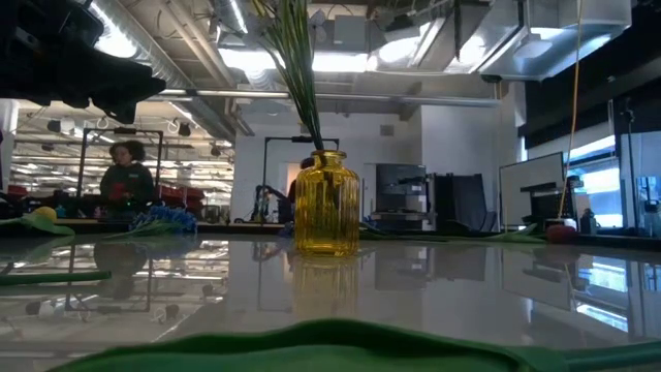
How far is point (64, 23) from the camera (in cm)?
36.0
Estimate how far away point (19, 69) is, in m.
0.292
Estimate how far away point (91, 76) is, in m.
0.340
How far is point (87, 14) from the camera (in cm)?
38.1
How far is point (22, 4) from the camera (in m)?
0.288
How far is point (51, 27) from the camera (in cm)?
35.5
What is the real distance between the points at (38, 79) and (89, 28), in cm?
11.6
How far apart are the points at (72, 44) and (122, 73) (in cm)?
4.8
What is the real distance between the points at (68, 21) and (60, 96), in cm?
8.2
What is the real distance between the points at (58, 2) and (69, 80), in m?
0.100
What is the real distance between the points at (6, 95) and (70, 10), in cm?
11.8
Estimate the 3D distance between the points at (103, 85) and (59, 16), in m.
0.093
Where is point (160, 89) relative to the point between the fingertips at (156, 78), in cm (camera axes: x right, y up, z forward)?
-0.2, -0.9, 1.4
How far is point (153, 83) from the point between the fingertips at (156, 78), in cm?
1.8
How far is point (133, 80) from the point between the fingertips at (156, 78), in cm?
2.5
